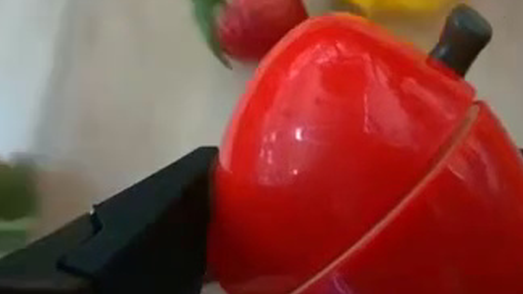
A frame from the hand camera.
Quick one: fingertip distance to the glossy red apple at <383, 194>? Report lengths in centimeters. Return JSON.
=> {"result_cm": 4.1}
